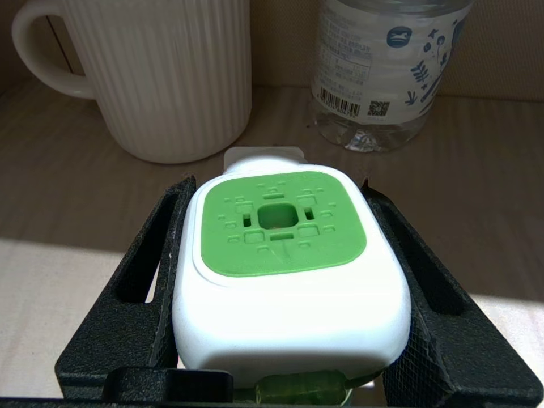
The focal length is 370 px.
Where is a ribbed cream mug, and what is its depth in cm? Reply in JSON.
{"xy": [165, 74], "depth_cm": 17.1}
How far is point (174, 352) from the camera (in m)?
0.074
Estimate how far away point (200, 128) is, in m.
0.197
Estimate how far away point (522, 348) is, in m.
0.148
